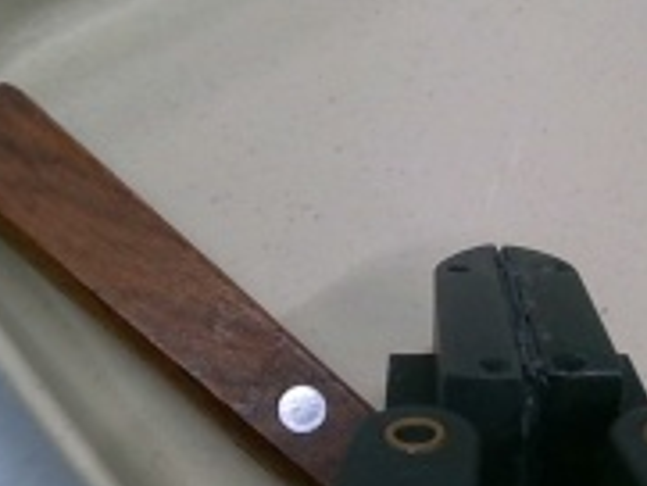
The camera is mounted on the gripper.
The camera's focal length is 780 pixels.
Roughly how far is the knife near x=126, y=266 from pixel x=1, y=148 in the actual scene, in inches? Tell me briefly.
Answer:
Looks like 0.9 inches.
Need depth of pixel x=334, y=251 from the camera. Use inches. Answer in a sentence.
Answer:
I'd estimate 4.6 inches.
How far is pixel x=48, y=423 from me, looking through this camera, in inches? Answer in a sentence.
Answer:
It's 3.5 inches away.
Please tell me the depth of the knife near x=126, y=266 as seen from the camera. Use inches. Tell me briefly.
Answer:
Estimated at 4.0 inches.
